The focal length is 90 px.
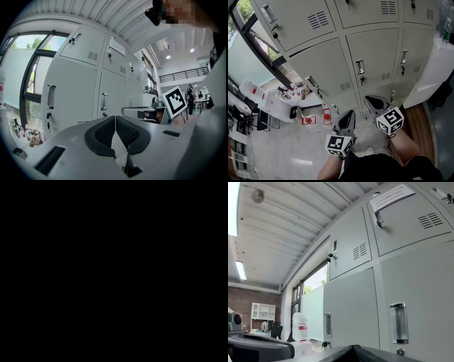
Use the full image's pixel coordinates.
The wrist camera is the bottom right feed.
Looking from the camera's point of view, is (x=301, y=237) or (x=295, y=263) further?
(x=295, y=263)

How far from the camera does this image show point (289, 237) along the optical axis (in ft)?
6.711

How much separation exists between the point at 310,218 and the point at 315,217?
3.15 inches

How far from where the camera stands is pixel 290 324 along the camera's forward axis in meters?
2.922

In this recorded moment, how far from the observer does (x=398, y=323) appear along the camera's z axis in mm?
188

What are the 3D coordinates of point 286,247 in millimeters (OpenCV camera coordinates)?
(-1360, -658, 2294)

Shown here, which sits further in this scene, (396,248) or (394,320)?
(396,248)

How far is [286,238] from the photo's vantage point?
2.055 meters

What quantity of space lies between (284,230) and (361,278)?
7.130 ft

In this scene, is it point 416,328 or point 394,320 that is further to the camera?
point 394,320

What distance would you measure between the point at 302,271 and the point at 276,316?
256.9 centimetres

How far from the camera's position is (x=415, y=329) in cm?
15.1

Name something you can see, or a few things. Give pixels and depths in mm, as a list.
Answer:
- handle [397, 323]: 189 mm

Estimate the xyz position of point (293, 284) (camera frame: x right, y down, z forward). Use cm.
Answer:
(-182.1, 40.7, 345.4)

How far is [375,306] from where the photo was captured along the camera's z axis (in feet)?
0.853

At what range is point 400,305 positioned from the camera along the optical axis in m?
0.204

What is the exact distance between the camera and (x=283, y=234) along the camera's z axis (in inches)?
76.52

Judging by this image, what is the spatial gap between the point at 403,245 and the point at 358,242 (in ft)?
0.696
